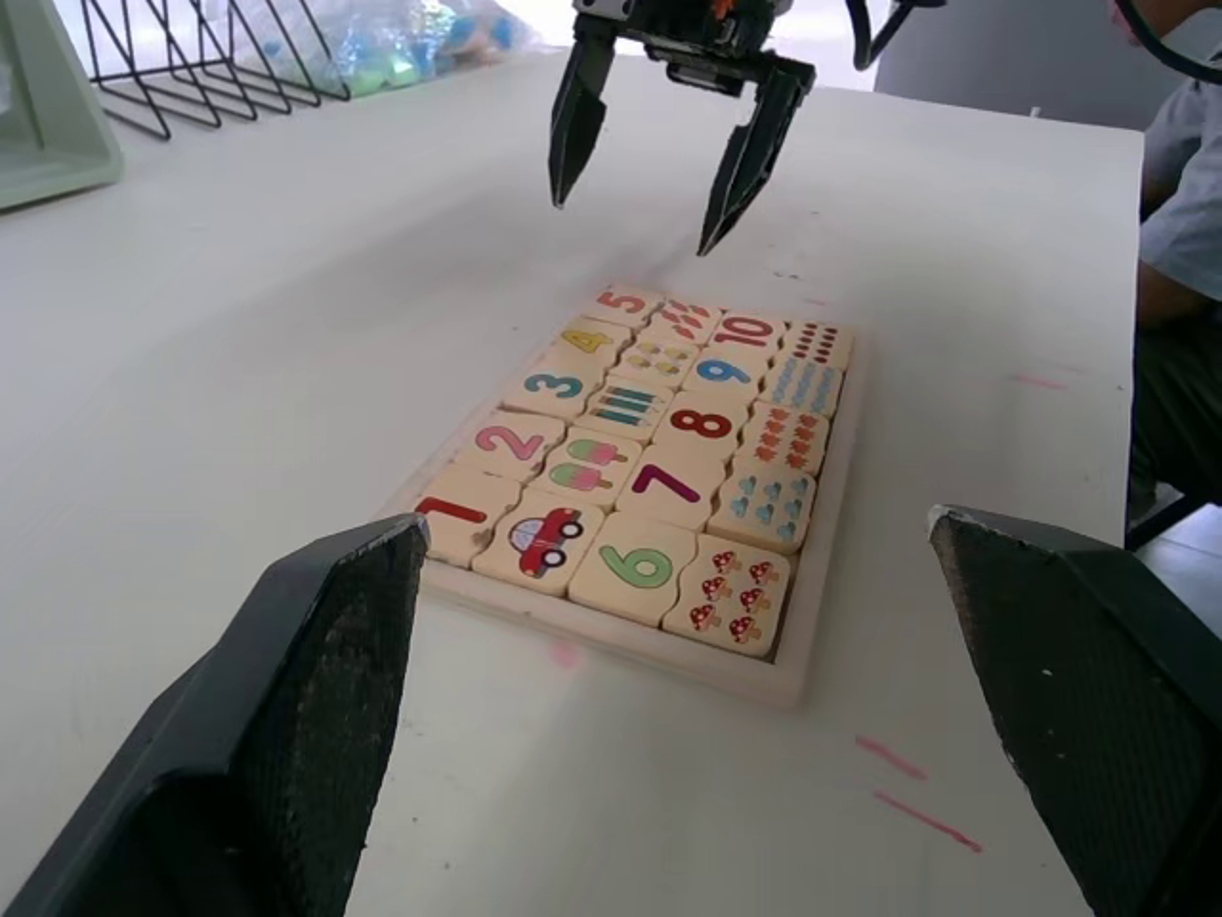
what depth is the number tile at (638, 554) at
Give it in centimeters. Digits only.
21.0
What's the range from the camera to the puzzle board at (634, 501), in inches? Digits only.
9.0
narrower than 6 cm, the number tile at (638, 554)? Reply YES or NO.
YES.
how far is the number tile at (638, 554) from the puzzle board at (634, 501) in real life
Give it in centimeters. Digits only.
2.2
